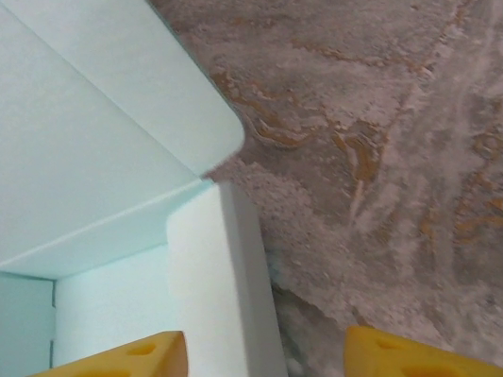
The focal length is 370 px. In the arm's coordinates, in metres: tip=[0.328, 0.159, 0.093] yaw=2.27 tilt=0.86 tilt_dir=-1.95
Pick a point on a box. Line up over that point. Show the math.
Box: pixel (95, 126)
Where the gripper would land: (352, 333)
Offset right in the picture ≈ -0.047 m
Offset up in the picture ≈ 0.066 m
Picture right, in the arm's axes = (cos(yaw), sin(yaw)) = (cos(2.27), sin(2.27)) = (-0.644, 0.765)
Picture up, in the arm's axes = (-sin(yaw), cos(yaw)) = (-0.765, -0.644)
Move = offset right × picture right + offset up × picture up = -0.047 × (-0.644, 0.765) + 0.066 × (-0.765, -0.644) = (-0.020, -0.078) m
Goal = tip + move = (0.328, 0.159) + (-0.020, -0.078) = (0.308, 0.081) m
Distance to move = √((-0.020)² + (-0.078)²) = 0.081 m
Lined up already (within 0.02 m)? 0.081 ≥ 0.02, so no
